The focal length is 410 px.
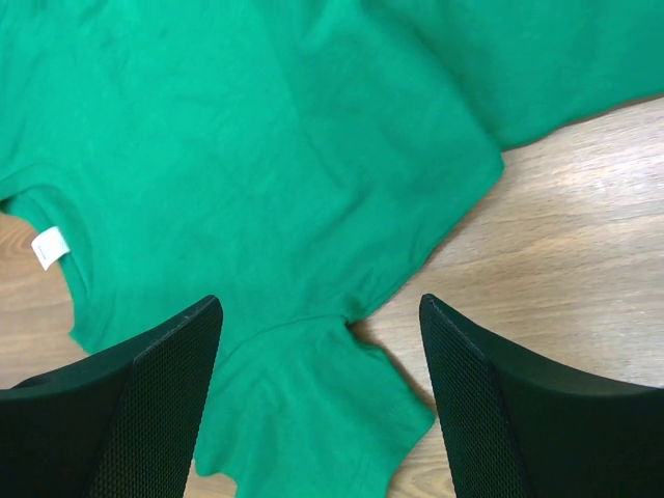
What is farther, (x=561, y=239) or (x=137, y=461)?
(x=561, y=239)

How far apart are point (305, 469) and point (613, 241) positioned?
9.10 inches

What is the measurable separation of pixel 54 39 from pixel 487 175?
1.278ft

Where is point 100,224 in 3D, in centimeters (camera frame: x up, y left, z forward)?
(2.3, 20.4, 35.2)

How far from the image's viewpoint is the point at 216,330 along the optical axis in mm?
142

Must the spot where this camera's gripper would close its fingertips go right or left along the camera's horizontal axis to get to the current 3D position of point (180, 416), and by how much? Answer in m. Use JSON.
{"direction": "left", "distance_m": 0.036}

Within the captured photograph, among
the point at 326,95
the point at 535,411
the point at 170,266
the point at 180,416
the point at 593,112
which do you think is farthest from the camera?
the point at 170,266

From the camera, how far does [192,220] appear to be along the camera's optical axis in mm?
301

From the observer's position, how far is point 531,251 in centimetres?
20.2

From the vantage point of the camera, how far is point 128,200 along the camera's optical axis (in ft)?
1.091

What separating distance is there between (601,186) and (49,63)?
0.443 meters

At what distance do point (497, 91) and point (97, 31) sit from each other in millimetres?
324

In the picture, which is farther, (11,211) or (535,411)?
(11,211)

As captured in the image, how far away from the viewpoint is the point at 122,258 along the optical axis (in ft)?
1.118

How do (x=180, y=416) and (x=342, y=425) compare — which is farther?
(x=342, y=425)

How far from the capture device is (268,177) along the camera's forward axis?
0.882 ft

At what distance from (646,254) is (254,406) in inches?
9.89

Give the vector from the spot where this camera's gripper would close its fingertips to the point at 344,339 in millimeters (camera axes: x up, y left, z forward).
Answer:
(-35, -12, 102)

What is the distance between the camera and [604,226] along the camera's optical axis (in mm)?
187

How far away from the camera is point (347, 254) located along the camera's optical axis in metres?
0.247

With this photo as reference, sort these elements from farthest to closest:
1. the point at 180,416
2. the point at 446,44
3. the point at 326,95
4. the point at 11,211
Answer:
1. the point at 11,211
2. the point at 326,95
3. the point at 446,44
4. the point at 180,416

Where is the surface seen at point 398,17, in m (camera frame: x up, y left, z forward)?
(0.128, -0.035, 0.221)

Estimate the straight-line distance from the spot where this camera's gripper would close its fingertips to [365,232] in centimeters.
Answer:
9.9

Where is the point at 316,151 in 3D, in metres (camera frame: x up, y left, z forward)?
(0.061, 0.011, 0.251)

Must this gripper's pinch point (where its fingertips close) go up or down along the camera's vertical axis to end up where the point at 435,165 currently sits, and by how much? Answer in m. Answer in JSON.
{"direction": "up", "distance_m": 0.066}

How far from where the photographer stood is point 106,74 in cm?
33.3
